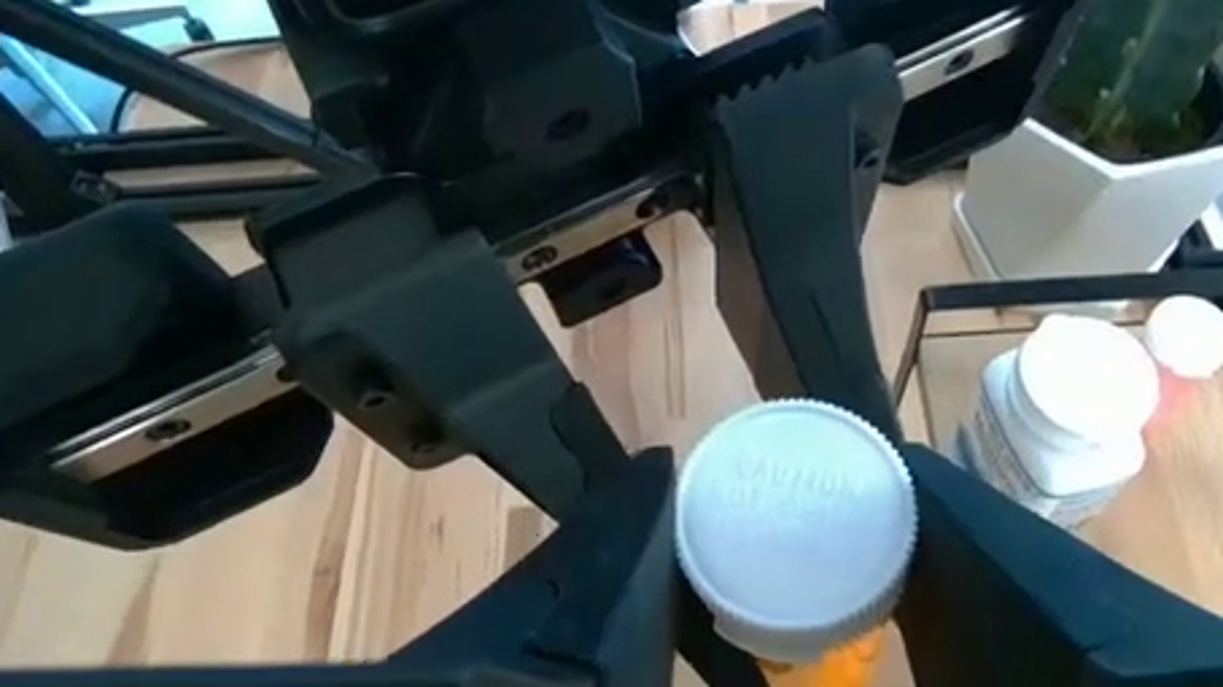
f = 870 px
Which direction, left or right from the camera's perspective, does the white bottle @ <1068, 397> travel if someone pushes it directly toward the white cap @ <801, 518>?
left
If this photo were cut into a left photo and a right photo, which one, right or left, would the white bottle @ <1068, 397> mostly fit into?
right
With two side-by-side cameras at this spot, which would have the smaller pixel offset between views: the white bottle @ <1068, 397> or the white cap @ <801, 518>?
the white bottle
